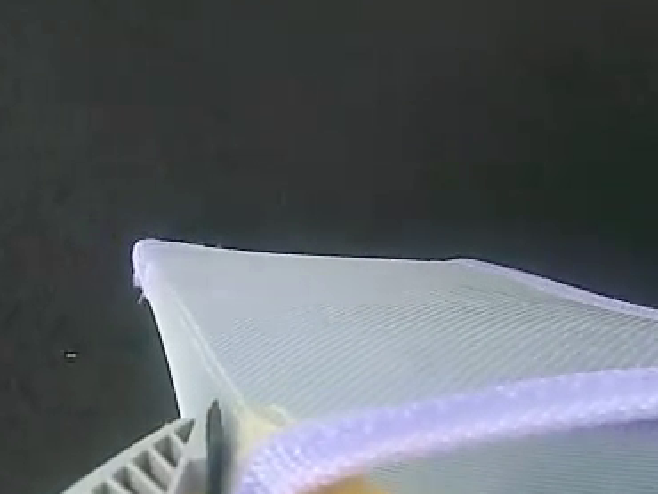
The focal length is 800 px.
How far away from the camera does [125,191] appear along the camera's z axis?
329 millimetres

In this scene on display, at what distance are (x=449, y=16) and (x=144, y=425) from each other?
208mm

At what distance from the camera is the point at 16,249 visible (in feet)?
1.056

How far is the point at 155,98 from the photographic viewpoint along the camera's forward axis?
13.35 inches

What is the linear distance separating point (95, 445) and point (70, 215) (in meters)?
0.093

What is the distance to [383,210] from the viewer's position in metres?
0.327

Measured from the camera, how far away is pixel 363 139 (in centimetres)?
33.6

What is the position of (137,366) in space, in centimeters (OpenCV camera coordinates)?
(-7.5, 4.7, 31.1)

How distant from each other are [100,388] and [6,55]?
14.6 cm

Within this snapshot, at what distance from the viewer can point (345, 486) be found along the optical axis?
0.350 ft

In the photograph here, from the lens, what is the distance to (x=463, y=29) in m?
0.344

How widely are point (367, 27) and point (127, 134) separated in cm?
11.0

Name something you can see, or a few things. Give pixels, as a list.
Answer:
- lilac mesh pouch [457,347]

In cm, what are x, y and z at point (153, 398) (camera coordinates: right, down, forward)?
(-6.8, 5.9, 30.7)

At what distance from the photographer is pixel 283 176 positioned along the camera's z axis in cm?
33.1
